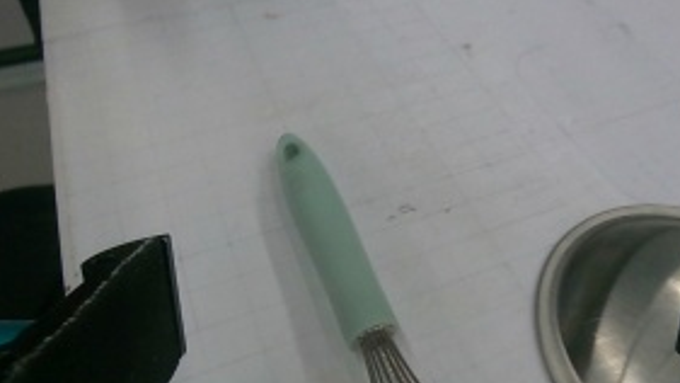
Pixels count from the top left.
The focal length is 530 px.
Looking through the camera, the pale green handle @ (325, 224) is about two hundred thirty-two millimetres away.
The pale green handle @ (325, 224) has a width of twenty-two millimetres.
